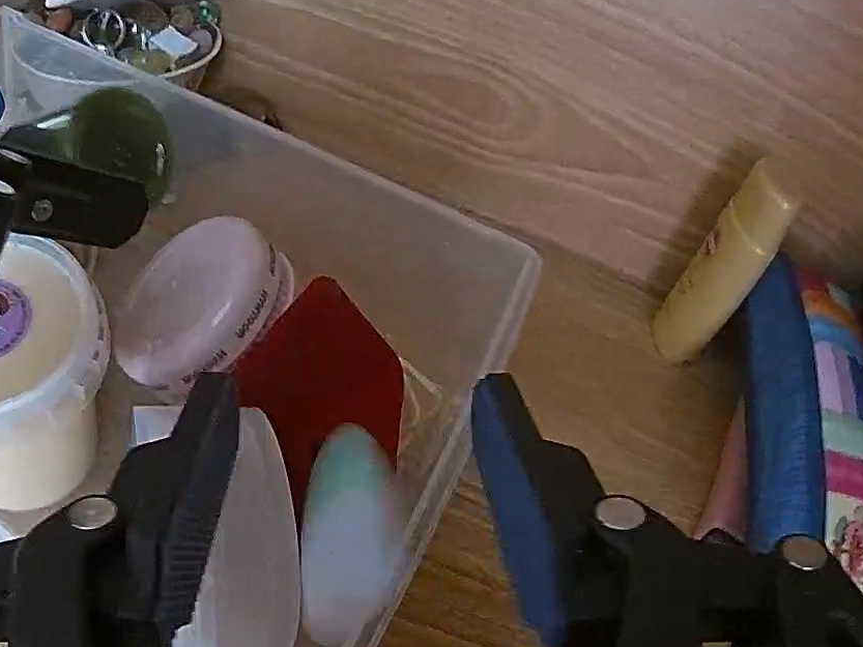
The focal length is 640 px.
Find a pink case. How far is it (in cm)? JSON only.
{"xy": [206, 303], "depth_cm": 17.6}
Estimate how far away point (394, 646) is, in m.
0.164
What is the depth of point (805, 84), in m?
0.234
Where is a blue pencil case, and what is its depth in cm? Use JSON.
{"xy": [828, 428], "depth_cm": 17.4}
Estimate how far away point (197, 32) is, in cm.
30.6
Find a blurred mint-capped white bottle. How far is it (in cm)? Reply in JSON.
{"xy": [351, 531], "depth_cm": 12.1}
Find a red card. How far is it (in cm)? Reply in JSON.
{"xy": [341, 376], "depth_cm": 18.0}
